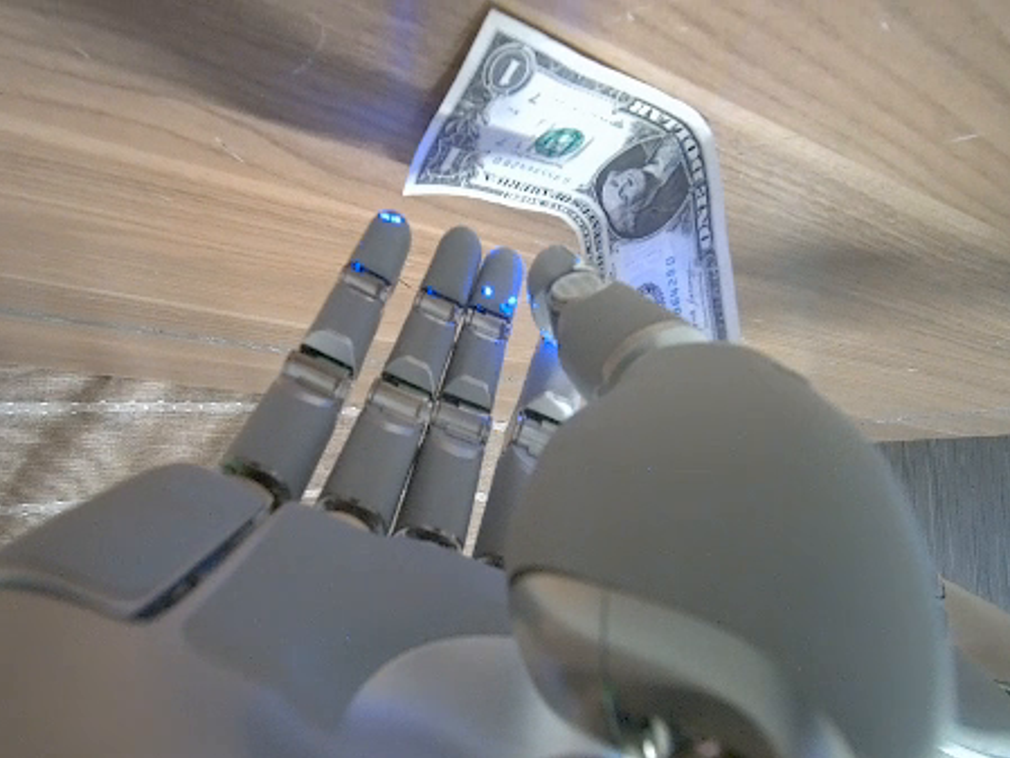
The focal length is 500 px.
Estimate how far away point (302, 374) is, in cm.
10.4
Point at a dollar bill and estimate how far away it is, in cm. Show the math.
Position in the image: (556, 140)
Edge pixels: (447, 99), (723, 230)
Apparent size = √((723 − 447)² + (230 − 99)²) = 306 px
Real size ≈ 9.0 cm
Depth = focal length × real size / apparent size = 500 × 9.0 / 306 = 14.7 cm
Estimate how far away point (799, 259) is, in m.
0.228
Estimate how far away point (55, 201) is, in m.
0.217
